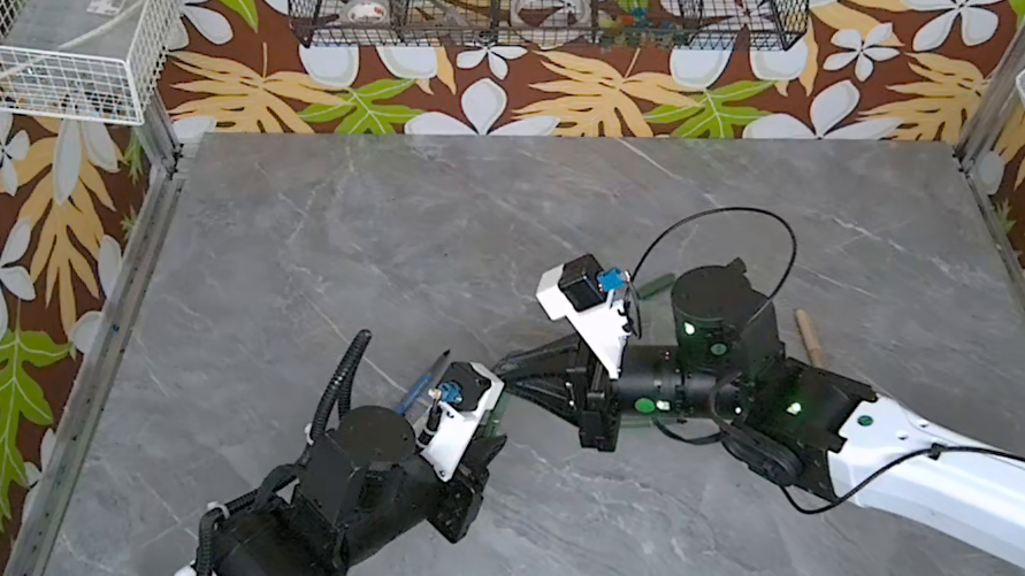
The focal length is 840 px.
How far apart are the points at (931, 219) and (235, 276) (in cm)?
93.9
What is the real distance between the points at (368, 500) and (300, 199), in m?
0.665
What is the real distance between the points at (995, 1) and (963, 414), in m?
0.523
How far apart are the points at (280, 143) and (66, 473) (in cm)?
52.9
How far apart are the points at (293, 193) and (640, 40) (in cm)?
53.8
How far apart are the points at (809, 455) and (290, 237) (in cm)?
77.6
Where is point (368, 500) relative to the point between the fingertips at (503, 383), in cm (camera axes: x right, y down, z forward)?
-9.2, 6.2, -11.9
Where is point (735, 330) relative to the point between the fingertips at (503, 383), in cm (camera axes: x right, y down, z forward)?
16.2, -6.1, -13.9
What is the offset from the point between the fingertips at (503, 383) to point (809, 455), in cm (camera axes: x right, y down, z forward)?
21.1, 2.4, -14.3
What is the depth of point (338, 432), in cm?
58.7
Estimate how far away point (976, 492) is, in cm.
49.8
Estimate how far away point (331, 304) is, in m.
1.067
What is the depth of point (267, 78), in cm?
117.2
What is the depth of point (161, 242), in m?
1.141
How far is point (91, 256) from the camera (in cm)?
108.0
